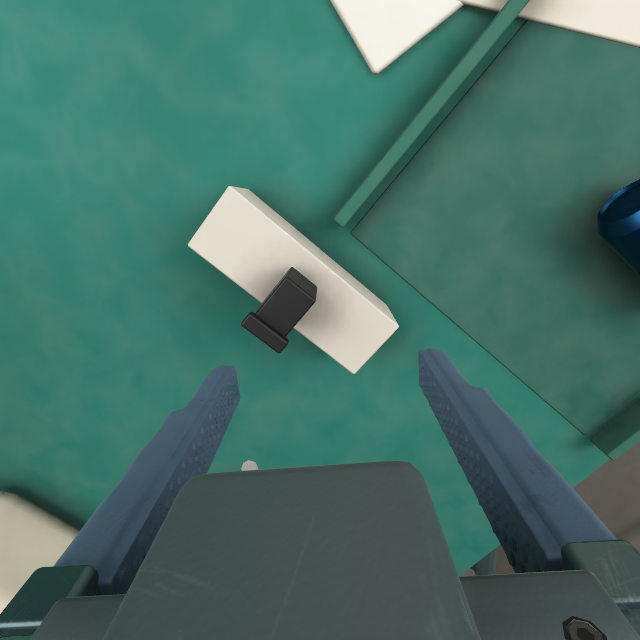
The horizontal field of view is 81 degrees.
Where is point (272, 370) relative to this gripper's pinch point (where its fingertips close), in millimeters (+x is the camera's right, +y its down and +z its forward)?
(-56, 31, 244)

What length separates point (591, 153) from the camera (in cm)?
33.8

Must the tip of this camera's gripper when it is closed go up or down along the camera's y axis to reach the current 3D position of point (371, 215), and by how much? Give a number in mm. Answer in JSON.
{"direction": "up", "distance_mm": 125}

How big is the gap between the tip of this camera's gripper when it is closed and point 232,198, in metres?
0.18

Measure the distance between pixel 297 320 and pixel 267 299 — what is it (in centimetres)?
2.6

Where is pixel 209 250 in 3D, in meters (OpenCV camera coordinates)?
(-0.090, -0.056, 0.301)

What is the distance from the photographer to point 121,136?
0.34 metres

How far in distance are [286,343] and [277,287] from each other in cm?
4.1

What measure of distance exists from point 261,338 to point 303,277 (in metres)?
0.06

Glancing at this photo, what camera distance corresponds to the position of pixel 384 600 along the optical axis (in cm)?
3.1

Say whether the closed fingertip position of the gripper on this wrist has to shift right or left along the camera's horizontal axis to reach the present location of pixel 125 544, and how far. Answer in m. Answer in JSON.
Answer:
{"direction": "left", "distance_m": 0.044}

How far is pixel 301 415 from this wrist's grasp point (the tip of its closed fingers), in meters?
0.28

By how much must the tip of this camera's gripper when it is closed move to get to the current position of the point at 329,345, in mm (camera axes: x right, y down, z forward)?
(5, -2, 157)

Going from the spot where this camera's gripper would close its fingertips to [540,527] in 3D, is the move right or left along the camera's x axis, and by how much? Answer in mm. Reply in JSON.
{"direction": "right", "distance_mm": 40}

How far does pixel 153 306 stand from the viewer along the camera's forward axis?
391 mm

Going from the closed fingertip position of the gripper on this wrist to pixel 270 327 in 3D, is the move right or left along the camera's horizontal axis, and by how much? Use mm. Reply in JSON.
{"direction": "left", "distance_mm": 39}

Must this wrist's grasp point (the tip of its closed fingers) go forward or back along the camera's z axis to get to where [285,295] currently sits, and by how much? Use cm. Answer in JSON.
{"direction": "forward", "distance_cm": 9.7}

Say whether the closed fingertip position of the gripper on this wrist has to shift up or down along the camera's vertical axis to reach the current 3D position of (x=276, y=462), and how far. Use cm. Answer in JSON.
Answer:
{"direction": "down", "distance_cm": 14.7}

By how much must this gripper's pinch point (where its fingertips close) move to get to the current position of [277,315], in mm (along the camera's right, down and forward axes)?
(-34, -28, 101)

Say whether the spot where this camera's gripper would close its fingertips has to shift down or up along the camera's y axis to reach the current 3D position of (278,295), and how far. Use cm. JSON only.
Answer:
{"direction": "up", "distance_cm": 4.2}
